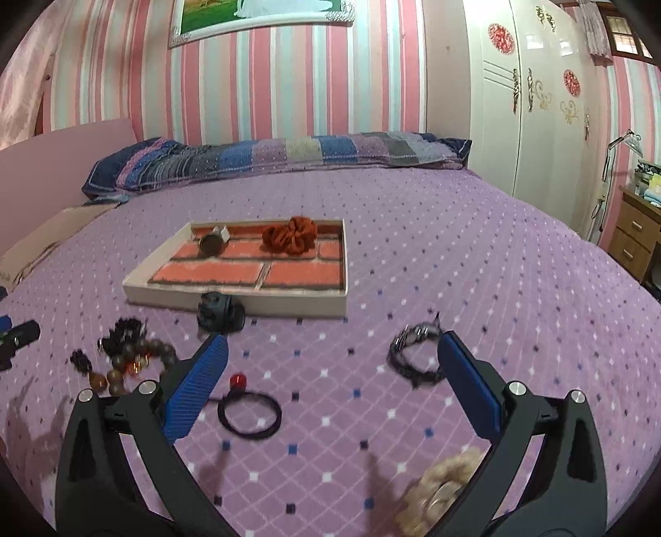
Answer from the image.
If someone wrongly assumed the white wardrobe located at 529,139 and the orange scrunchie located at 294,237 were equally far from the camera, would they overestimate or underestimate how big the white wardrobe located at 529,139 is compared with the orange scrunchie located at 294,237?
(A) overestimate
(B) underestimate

B

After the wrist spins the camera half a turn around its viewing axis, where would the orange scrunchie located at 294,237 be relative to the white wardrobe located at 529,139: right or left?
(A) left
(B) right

B

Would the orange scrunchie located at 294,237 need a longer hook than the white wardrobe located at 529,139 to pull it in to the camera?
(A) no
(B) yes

A

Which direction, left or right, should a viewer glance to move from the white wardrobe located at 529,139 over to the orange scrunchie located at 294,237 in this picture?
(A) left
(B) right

A

